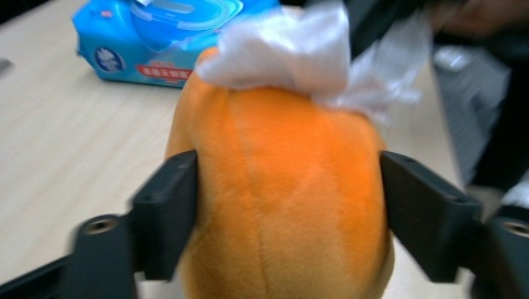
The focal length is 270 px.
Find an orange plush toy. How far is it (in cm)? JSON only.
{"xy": [291, 239], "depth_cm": 7.0}
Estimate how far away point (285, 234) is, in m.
0.070
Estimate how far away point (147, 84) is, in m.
0.293
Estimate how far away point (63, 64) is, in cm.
33.0
